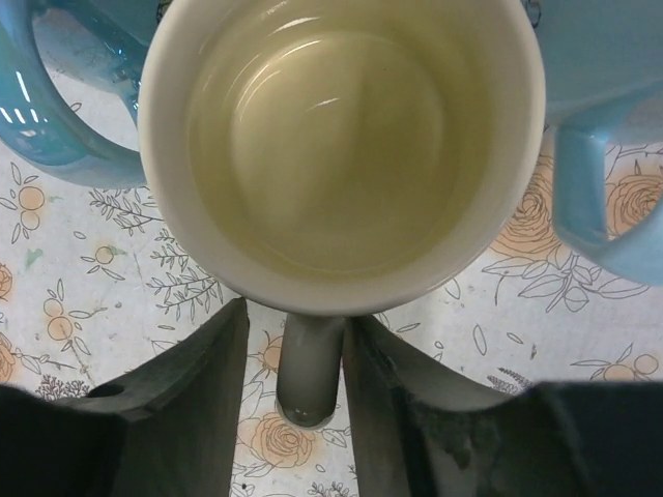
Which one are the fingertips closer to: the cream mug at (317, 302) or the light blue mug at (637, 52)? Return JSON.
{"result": "cream mug"}

